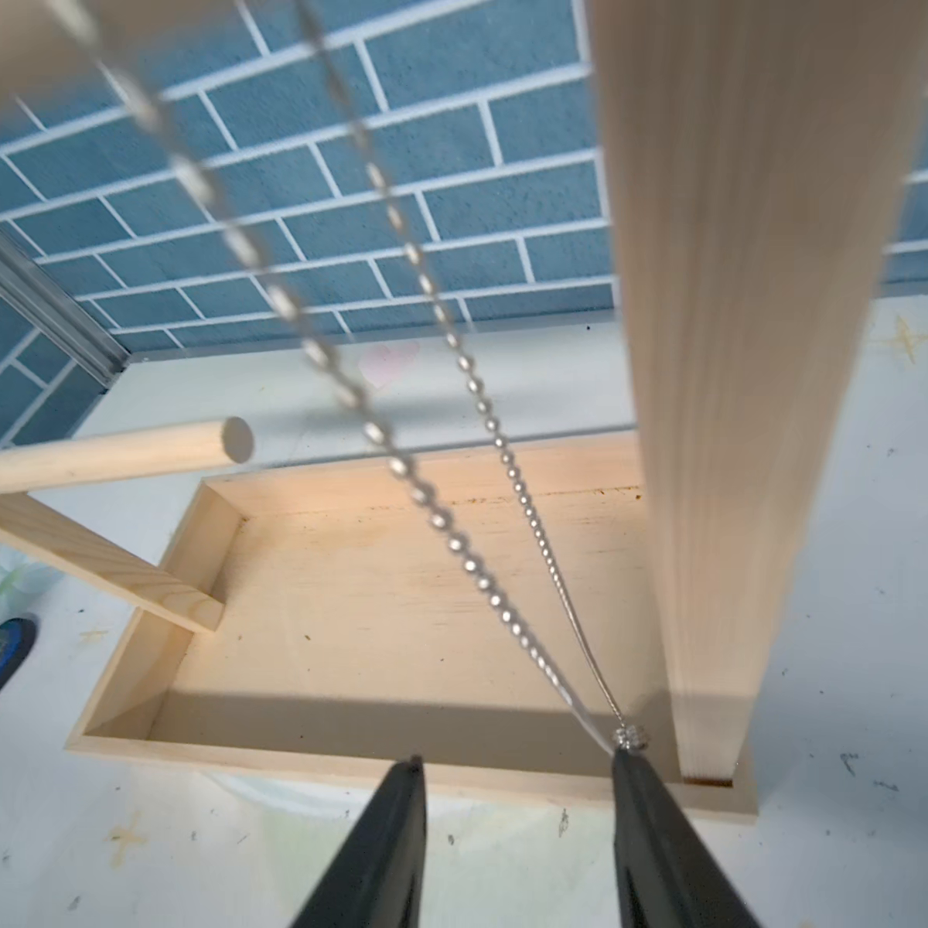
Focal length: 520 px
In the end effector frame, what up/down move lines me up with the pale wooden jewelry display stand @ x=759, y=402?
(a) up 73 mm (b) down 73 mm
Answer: (a)
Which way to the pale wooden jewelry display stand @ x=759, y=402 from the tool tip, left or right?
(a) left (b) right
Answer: (b)
